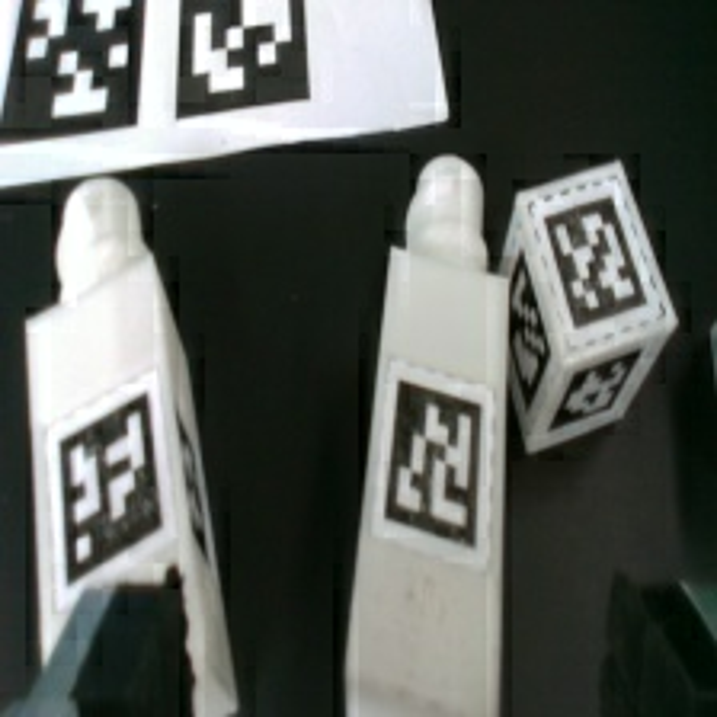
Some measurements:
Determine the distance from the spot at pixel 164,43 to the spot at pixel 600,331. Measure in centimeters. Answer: 16.1
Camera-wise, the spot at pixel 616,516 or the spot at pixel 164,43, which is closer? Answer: spot at pixel 616,516
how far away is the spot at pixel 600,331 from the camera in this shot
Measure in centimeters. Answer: 12.5
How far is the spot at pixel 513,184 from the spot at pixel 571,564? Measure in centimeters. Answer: 7.5
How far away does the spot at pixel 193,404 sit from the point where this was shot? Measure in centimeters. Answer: 14.9
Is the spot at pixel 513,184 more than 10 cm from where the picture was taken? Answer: Yes.
